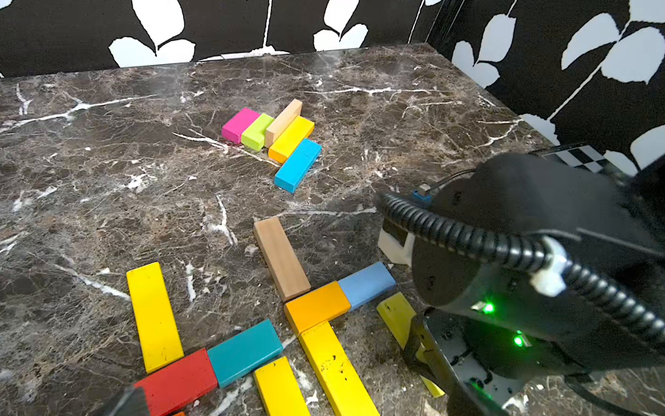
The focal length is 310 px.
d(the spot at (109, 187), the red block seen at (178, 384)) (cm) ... 22.9
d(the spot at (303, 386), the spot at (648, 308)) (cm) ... 23.3
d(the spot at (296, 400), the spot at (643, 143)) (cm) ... 70.9
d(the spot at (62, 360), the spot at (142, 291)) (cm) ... 7.5
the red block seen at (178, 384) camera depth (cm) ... 22.6
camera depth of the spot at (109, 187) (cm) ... 33.1
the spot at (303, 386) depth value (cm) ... 26.6
